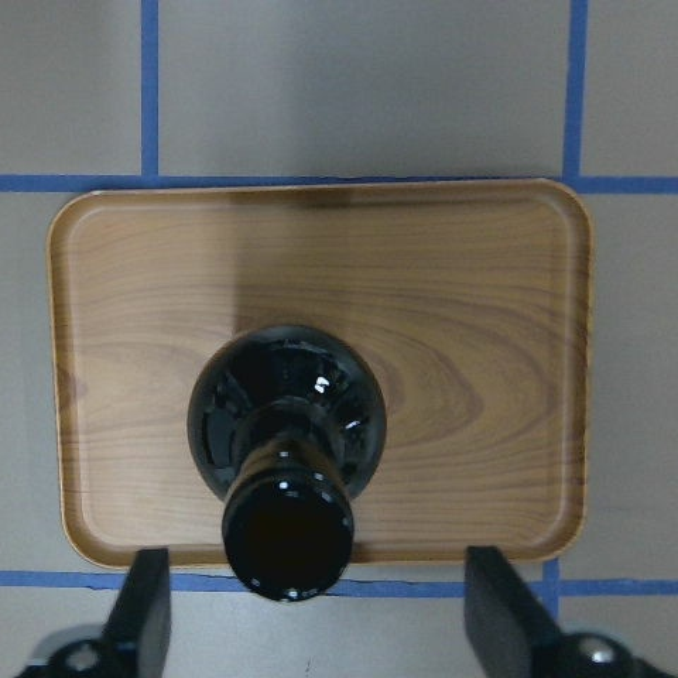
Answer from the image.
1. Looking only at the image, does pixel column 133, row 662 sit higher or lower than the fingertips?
lower
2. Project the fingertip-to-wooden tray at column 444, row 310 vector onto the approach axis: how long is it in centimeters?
about 22.7 cm
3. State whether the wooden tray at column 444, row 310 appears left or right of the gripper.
right
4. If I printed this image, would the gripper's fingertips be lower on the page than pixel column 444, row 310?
yes
